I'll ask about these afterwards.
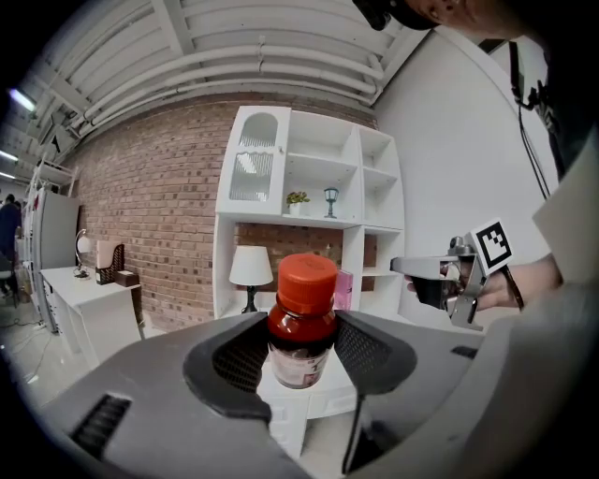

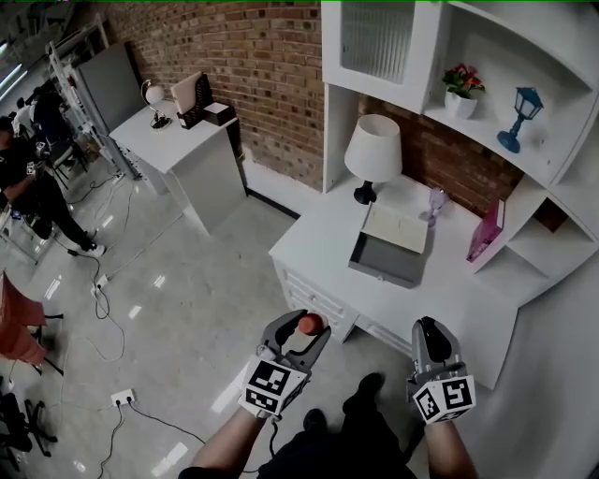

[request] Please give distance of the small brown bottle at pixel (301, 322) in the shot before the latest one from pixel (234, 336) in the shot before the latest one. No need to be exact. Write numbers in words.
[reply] Four centimetres
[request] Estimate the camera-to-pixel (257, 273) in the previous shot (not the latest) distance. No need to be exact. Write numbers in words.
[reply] Sixty-one centimetres
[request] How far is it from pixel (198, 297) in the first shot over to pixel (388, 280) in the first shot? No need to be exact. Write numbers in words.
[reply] One hundred twenty-nine centimetres
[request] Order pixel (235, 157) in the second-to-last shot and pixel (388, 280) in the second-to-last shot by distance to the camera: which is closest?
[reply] Pixel (235, 157) in the second-to-last shot
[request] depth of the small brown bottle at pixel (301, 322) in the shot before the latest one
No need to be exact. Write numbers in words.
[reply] Eight centimetres
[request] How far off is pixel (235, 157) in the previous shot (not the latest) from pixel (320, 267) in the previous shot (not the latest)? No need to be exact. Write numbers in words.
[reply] Seventy-three centimetres
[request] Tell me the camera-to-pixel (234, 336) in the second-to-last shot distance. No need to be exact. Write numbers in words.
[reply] Six centimetres
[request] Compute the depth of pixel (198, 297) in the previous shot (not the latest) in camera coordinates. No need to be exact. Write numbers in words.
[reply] Eighty-three centimetres
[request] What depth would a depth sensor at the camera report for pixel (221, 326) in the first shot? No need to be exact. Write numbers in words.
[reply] Seven centimetres
